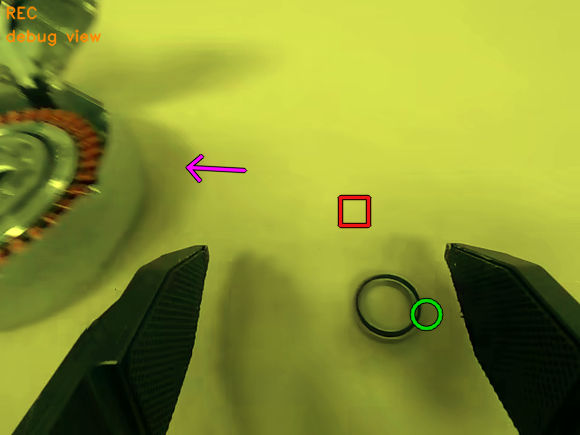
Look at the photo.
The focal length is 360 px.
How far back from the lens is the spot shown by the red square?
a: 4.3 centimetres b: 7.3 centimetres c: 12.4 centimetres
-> c
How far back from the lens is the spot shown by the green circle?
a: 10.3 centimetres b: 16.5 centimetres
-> a
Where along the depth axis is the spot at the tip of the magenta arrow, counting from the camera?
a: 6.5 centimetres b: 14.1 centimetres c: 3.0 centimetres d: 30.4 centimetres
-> b
